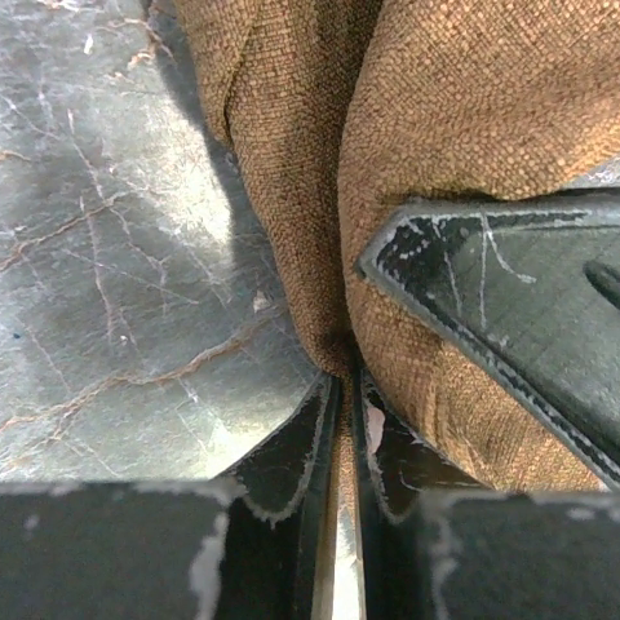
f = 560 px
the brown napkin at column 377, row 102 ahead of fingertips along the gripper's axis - 8 millimetres
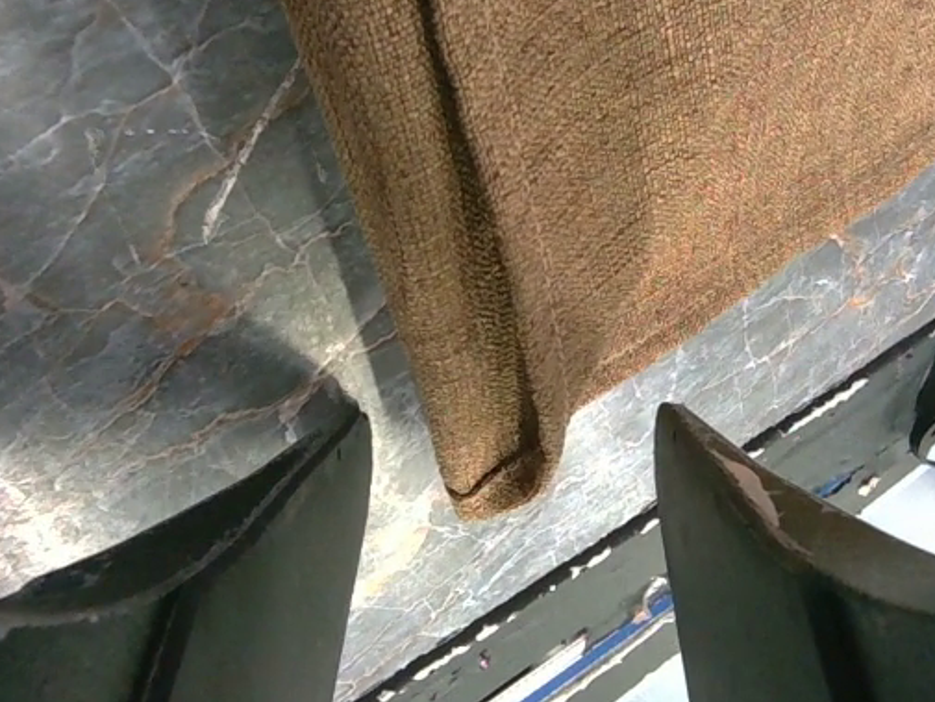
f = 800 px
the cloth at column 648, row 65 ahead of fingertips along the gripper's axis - 38 millimetres
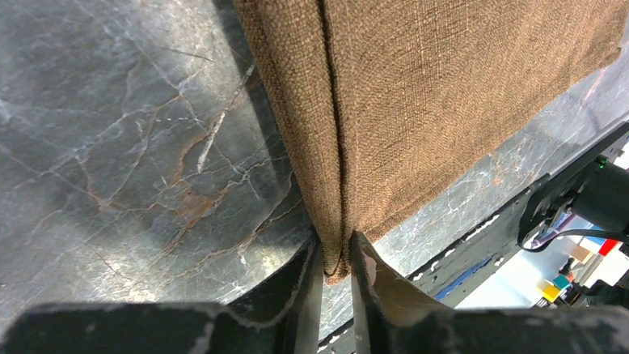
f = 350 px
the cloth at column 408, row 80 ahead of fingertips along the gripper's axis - 29 millimetres
